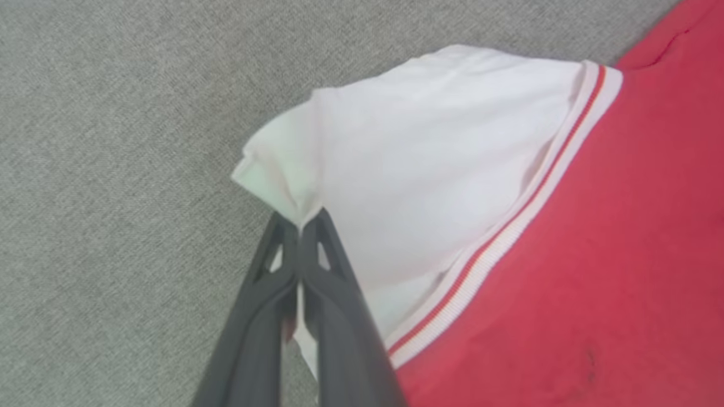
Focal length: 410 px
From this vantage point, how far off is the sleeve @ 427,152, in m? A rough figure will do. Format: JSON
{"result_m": 0.17}
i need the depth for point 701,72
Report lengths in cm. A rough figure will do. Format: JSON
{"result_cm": 19}
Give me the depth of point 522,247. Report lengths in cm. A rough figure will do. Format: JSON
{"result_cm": 18}
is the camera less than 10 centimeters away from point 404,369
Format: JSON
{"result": false}
